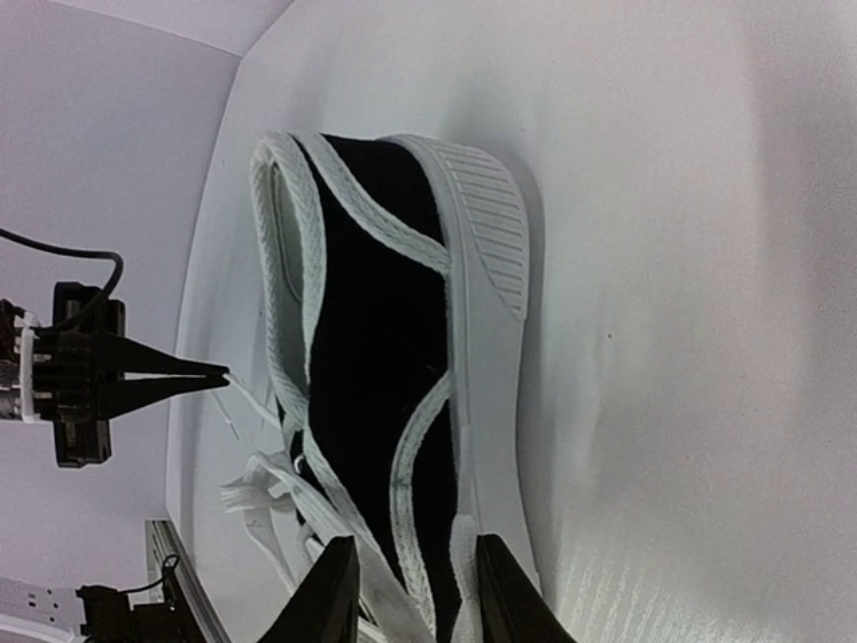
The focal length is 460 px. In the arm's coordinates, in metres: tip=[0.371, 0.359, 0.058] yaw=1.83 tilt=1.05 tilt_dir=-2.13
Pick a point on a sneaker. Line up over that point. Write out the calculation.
Sneaker: pixel (394, 240)
Going straight down, the gripper lands at: (469, 543)
Gap right in the image ≈ -0.010 m
Gap up in the image ≈ 0.078 m
Image right, in the arm's axes = (cos(yaw), sin(yaw)) = (cos(1.83), sin(1.83)) = (-0.256, 0.967)
Image up, in the arm's axes = (-sin(yaw), cos(yaw)) = (-0.967, -0.256)
Move = gap right × image right + gap up × image up = -0.010 × (-0.256, 0.967) + 0.078 × (-0.967, -0.256) = (-0.073, -0.030) m
Goal = tip + move = (0.371, 0.359) + (-0.073, -0.030) = (0.298, 0.329) m
Distance to move = √((-0.073)² + (-0.030)²) = 0.079 m
Lined up before the move (within 0.02 m)? 0.079 ≥ 0.02, so no
